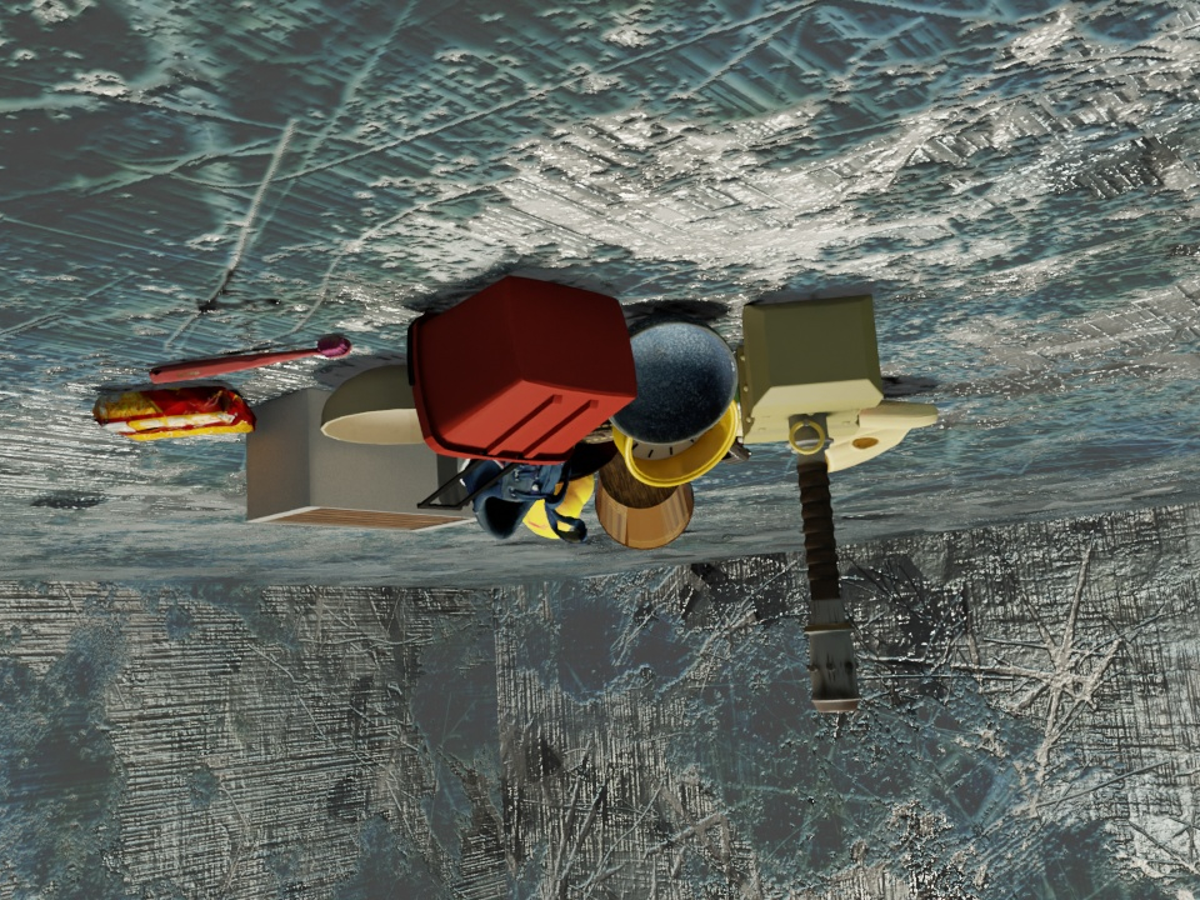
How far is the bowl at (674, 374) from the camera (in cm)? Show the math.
Edges: (615, 428), (726, 342)
Actual size across the line of sight ≈ 11.6 cm
Size in pixels = √((726 - 615)² + (428 - 342)²) = 140 px
Focal length ≈ 1150 px
Distance = focal length · actual size / size in pixels = 1150 · 11.6 / 140 = 95.3 cm
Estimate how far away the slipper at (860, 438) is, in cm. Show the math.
Edges: (807, 447), (938, 412)
Actual size across the line of sight ≈ 14.6 cm
Size in pixels = √((938 - 807)² + (447 - 412)²) = 136 px
Distance = focal length · actual size / size in pixels = 1150 · 14.6 / 136 = 123.5 cm
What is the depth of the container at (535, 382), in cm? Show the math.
Edges: (408, 370), (635, 370)
Actual size across the line of sight ≈ 17.8 cm
Size in pixels = 635 - 408 = 227 px
Distance = focal length · actual size / size in pixels = 1150 · 17.8 / 227 = 90.2 cm
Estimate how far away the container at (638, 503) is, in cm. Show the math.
Edges: (595, 502), (694, 502)
Actual size across the line of sight ≈ 12.5 cm
Size in pixels = 694 - 595 = 99 px
Distance = focal length · actual size / size in pixels = 1150 · 12.5 / 99 = 145.2 cm
